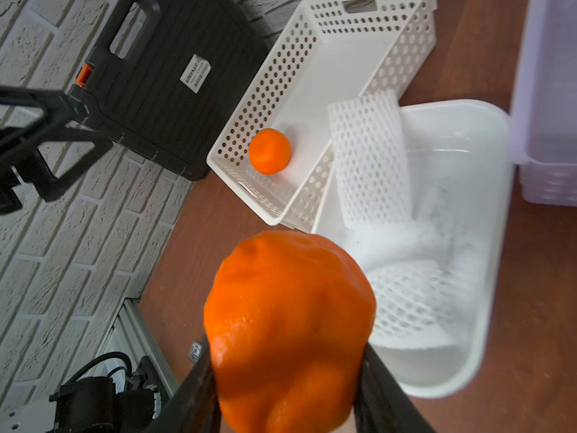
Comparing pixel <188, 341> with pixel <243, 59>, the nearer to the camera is pixel <188, 341>.
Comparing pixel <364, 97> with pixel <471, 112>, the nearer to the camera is pixel <471, 112>.
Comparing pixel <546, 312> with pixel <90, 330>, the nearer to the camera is pixel <546, 312>.
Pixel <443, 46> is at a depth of 32cm.
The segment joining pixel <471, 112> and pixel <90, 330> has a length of 86cm.
